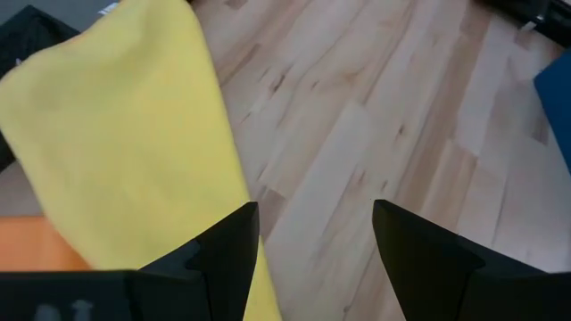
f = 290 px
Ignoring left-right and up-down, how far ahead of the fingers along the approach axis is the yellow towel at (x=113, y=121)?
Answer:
6.6in.
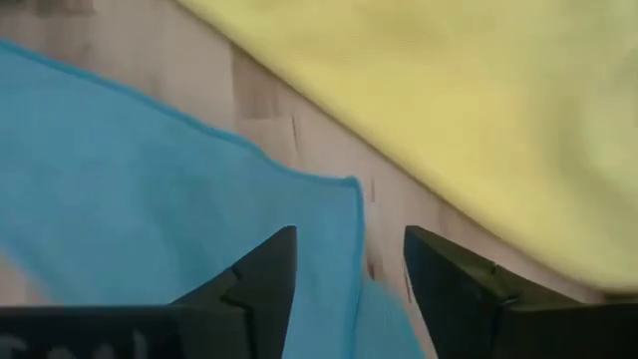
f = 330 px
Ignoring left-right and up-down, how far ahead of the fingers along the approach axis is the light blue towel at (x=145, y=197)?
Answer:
3.4in.
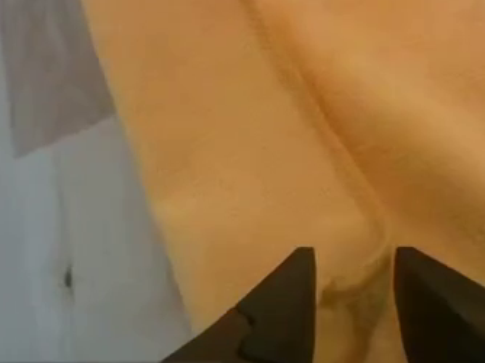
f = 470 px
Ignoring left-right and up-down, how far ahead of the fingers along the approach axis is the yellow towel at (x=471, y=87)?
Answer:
1.7in.
